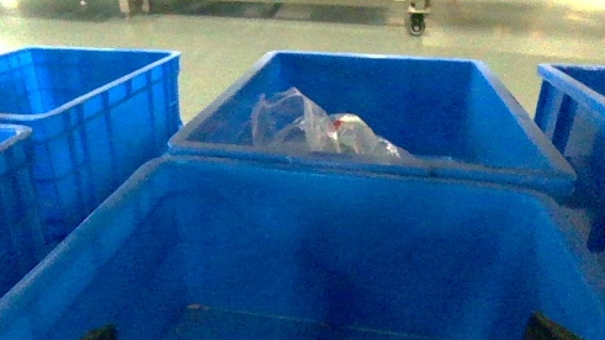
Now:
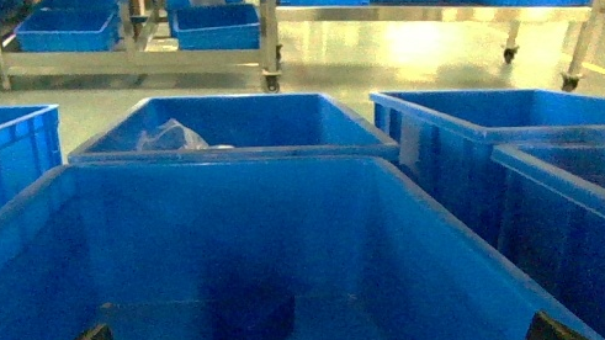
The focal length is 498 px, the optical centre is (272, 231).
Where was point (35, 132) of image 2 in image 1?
[152, 84]
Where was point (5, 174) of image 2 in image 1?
[118, 132]
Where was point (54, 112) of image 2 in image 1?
[176, 60]
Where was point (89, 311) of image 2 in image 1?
[176, 313]
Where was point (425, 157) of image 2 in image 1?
[602, 169]
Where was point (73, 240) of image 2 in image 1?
[163, 244]
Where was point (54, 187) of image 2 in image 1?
[146, 190]
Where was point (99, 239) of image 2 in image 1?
[193, 240]
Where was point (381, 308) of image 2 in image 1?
out of view
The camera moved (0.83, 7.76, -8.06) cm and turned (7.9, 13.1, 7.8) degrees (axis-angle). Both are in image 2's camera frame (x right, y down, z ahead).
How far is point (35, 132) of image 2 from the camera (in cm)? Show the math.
In image 1: (152, 84)
Lens distortion: small
Without the rotation = (152, 84) rotated by (-7.9, -13.1, -7.8) degrees = (12, 173)
Disparity in y = 173 − 132 = 41 px
Pixels from centre = 173 − 231 = -58 px
Depth = (focal length × move down − pixels from centre × move ahead) / disparity = (498 × 7.76 − (-58) × (-8.06)) / 41 = (3864.48 − 467.48) / 41 = 3397 / 41 = 82.9 cm
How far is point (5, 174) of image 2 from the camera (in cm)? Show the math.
In image 1: (118, 132)
Lens distortion: small
Without the rotation = (118, 132) rotated by (-7.9, -13.1, -7.8) degrees = (-24, 227)
Disparity in y = 227 − 174 = 53 px
Pixels from centre = 227 − 231 = -4 px
Depth = (focal length × move down − pixels from centre × move ahead) / disparity = (498 × 7.76 − (-4) × (-8.06)) / 53 = (3864.48 − 32.24) / 53 = 3832.24 / 53 = 72.3 cm
